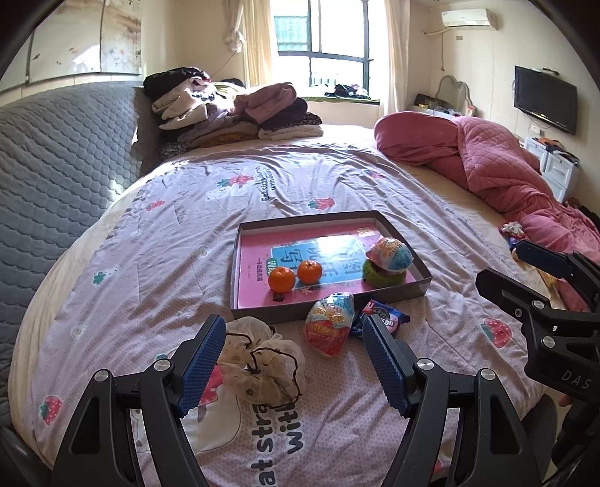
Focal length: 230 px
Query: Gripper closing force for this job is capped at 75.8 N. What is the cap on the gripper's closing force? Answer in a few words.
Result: 75.8 N
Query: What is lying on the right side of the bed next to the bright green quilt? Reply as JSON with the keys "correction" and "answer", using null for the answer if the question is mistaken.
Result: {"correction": "The quilt on the right side of the bed is pink, not bright green.", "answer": null}
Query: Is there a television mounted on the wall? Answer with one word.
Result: Yes
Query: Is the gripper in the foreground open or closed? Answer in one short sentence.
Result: The gripper is open.
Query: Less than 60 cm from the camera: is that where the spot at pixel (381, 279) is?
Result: Yes
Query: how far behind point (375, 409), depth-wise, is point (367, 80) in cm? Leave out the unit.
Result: 252.6
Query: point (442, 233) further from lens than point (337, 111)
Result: No
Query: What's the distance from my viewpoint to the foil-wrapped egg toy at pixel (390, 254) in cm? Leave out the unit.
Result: 32.4
